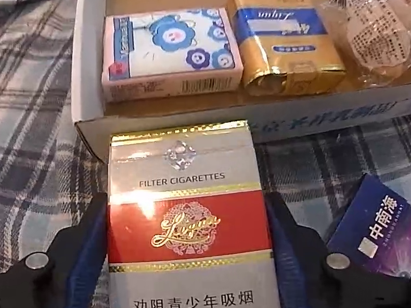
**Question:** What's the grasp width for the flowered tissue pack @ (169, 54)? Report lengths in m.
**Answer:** 0.071 m wide.

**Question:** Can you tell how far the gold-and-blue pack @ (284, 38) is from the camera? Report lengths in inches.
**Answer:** 6.7 in.

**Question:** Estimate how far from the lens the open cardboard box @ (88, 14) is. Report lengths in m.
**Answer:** Depth: 0.163 m.

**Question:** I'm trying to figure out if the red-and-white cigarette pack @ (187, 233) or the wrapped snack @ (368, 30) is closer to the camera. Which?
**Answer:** The nearer one is the red-and-white cigarette pack.

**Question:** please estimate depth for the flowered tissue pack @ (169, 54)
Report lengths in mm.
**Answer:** Estimated at 159 mm.

